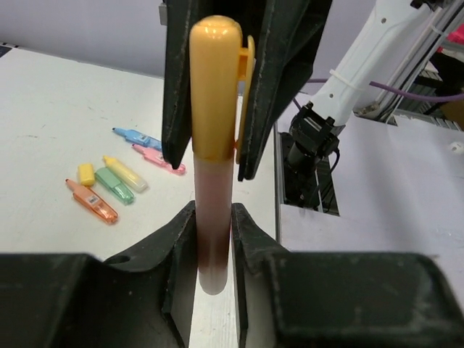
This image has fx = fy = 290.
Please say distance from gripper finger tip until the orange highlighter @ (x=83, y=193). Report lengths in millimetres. Distance is 381 mm.
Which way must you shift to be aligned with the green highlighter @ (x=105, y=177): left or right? Going by the photo, left.
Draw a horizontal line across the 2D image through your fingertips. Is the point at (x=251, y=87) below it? Nope.
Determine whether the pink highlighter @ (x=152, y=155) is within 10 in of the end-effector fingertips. nope
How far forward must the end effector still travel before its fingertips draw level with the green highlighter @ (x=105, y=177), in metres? 0.224 m or so.
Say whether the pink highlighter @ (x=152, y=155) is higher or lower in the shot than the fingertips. In the shot, the pink highlighter @ (x=152, y=155) appears higher than the fingertips.
